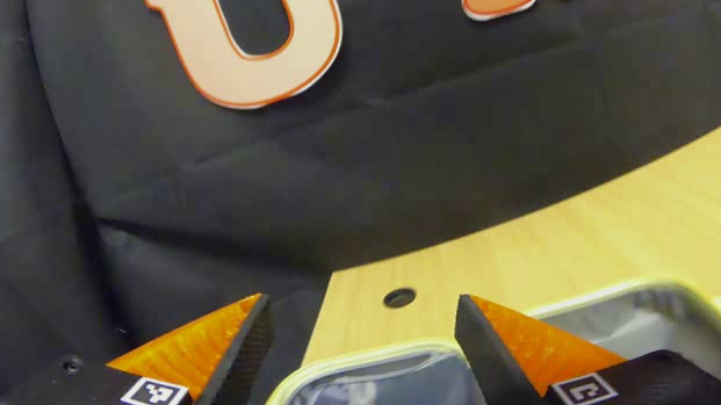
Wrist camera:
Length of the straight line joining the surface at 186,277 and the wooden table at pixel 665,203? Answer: Roughly 34.6 in.
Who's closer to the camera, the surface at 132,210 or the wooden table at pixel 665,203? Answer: The nearer one is the wooden table at pixel 665,203.
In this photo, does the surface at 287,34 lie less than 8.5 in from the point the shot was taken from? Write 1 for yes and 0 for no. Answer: 0
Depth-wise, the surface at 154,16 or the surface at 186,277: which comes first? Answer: The surface at 154,16.
